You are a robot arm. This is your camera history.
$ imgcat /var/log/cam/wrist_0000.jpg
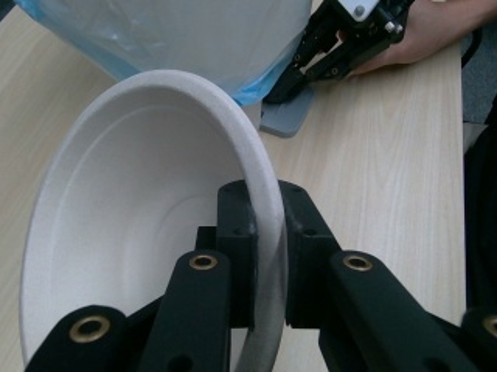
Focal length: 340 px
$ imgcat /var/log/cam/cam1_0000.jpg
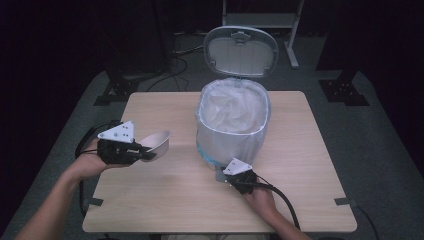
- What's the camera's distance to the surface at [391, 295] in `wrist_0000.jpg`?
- The camera is 6.2 cm from the surface at [391, 295] in `wrist_0000.jpg`.
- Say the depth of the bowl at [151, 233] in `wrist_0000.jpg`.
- 18.2 cm, roughly.
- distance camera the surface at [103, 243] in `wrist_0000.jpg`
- Approximately 17.6 cm.
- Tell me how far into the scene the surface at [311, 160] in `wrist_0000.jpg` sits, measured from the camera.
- 32.6 cm from the camera.
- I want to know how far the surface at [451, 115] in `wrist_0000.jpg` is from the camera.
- Depth: 34.5 cm.
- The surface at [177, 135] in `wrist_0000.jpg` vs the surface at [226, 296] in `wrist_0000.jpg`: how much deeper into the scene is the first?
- Just about 9.6 cm.
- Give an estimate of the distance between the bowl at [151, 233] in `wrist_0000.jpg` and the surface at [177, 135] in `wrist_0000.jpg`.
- Looks like 5.9 cm.
